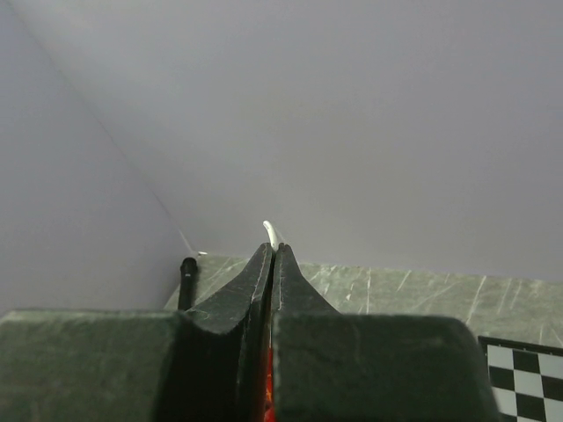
Comparing the surface at (120, 295) with the surface at (293, 404), the nearer to the camera is the surface at (293, 404).
Between the surface at (177, 140) and the surface at (406, 85), the object deeper in the scene is the surface at (177, 140).
The photo places the surface at (36, 48) at a depth of 72 cm.
Between the surface at (352, 210) and the surface at (203, 263), the more distant from the lens is the surface at (203, 263).
